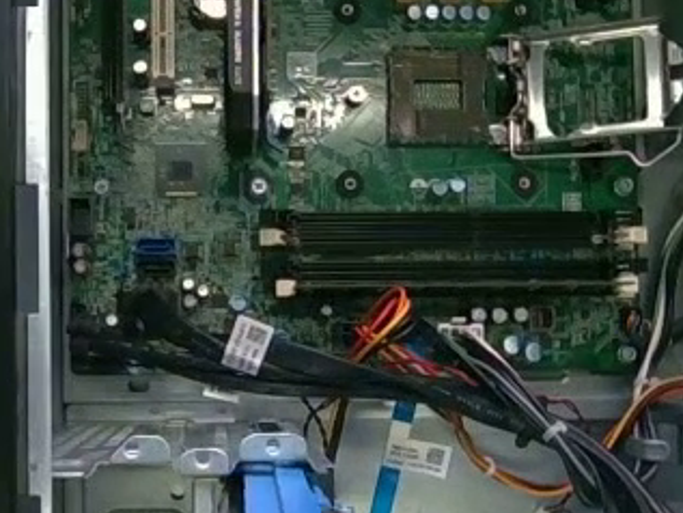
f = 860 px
Query: Depth estimate for the surface at 429,436, please.
Result: around 33.0 centimetres
Query: Depth estimate for the surface at 93,358, please.
Result: around 34.4 centimetres
Query: Depth estimate for the surface at 259,61, please.
Result: around 30.2 centimetres
Query: Depth estimate for the surface at 48,173, please.
Result: around 20.6 centimetres
Query: Depth estimate for the surface at 630,78, please.
Result: around 39.3 centimetres
Query: Depth estimate for the surface at 281,126, please.
Result: around 36.5 centimetres
